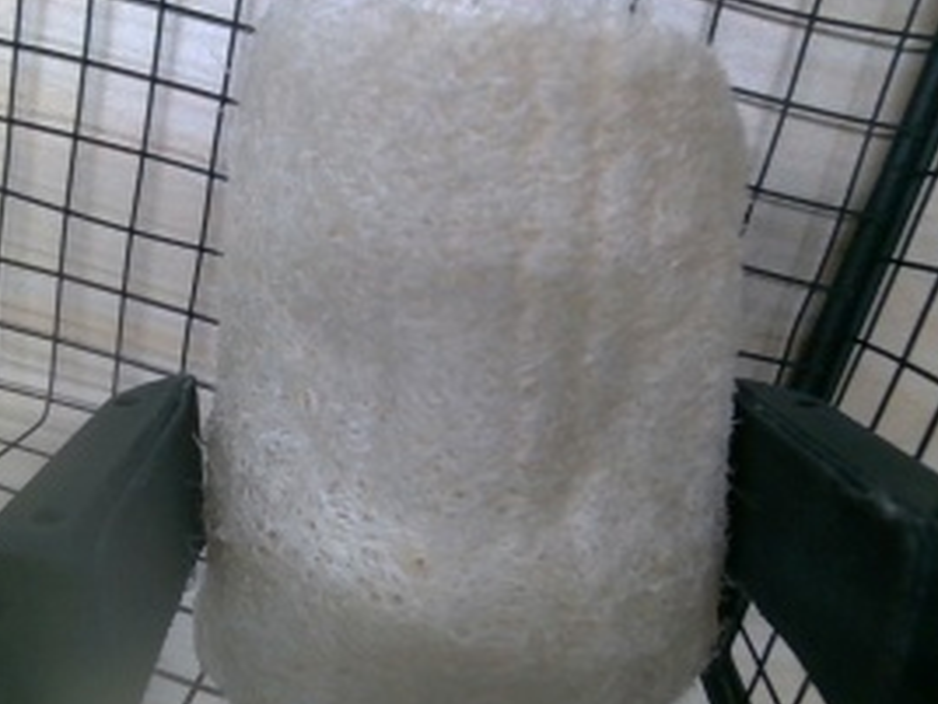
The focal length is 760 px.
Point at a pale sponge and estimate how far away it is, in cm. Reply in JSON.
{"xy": [477, 285], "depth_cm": 6.8}
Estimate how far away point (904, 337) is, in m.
0.125
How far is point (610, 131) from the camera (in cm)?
6.7
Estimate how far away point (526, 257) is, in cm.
6.8
